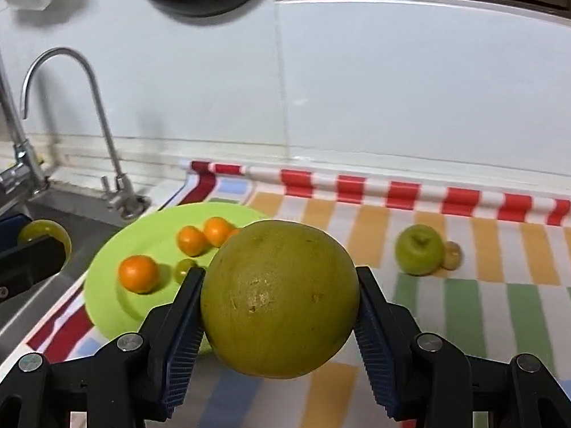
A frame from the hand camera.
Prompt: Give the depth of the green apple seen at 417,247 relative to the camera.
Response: Close to 30.5 centimetres.

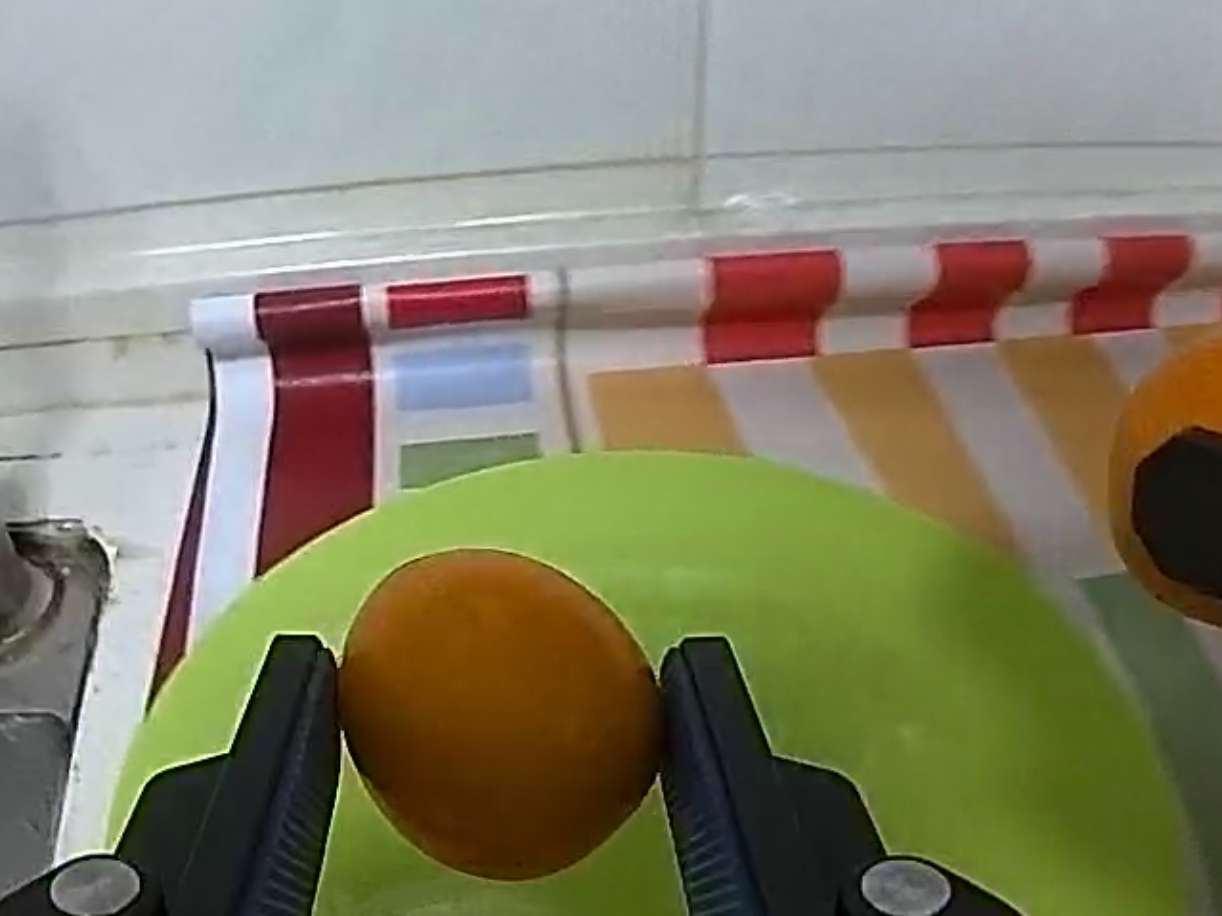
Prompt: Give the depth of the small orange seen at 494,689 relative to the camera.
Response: Close to 11.3 centimetres.

